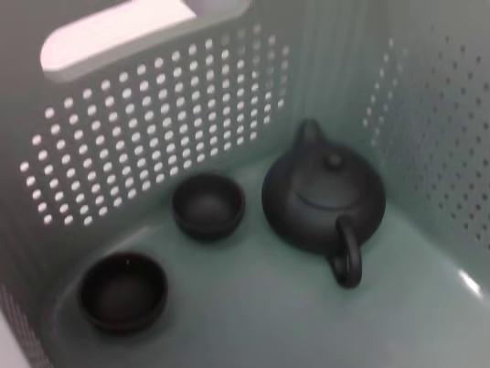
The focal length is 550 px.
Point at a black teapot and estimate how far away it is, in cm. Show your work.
Pixel: (324, 196)
Edges: (276, 162), (370, 236)
Span in pixels = √((370 - 276)² + (236 - 162)²) = 120 px
Actual span ≈ 7.9 cm
Depth = focal length · actual span / span in pixels = 550 · 7.9 / 120 = 36.2 cm
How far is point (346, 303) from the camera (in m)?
0.35
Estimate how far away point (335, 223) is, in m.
0.34
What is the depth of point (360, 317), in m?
0.35
